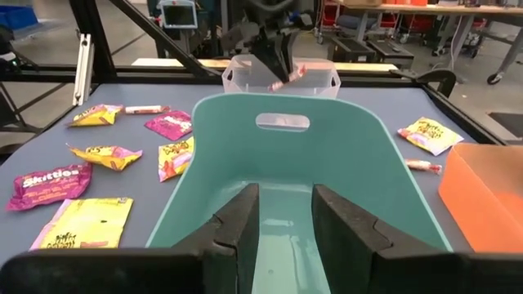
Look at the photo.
[INFO] tool tip to the green bin at (x=282, y=171): 22.1cm
